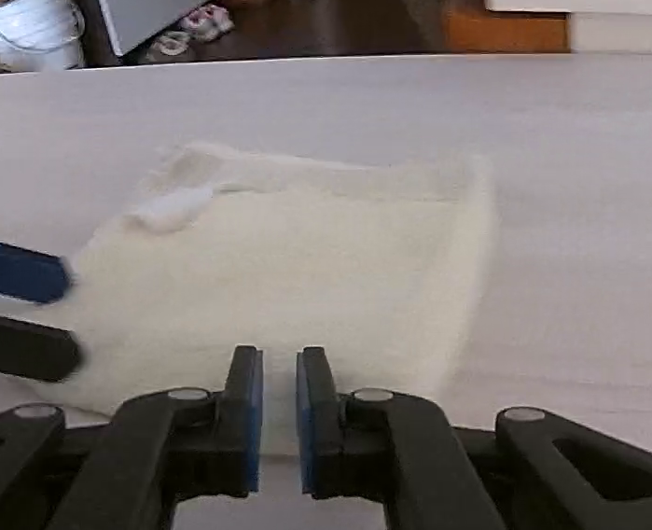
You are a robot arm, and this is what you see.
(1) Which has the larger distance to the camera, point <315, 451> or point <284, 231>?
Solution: point <284, 231>
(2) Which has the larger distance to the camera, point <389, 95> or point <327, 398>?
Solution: point <389, 95>
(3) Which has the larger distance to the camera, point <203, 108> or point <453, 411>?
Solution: point <203, 108>
